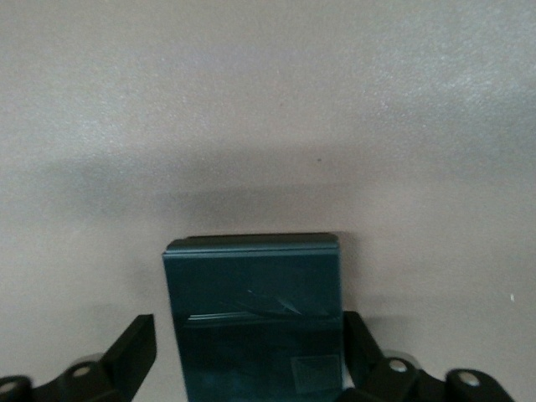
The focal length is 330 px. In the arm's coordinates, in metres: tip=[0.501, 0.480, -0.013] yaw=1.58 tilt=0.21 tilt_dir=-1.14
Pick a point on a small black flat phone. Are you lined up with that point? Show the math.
Small black flat phone: at (255, 310)
Going straight down, the gripper lands at: (248, 320)
Error right in the picture: about 0.011 m
Error up in the picture: about 0.025 m
Picture right, in the arm's axes = (cos(yaw), sin(yaw)) = (cos(1.58), sin(1.58)) = (-0.009, 1.000)
Picture up, in the arm's axes = (-sin(yaw), cos(yaw)) = (-1.000, -0.009)
Move = error right * picture right + error up * picture up = 0.011 * (-0.009, 1.000) + 0.025 * (-1.000, -0.009) = (-0.025, 0.011) m
Goal = tip + move = (0.501, 0.480) + (-0.025, 0.011) = (0.476, 0.491) m
Distance to move = sqrt((-0.025)^2 + 0.011^2) = 0.027 m
Lined up (within 0.02 m)? 0.027 >= 0.02, so no
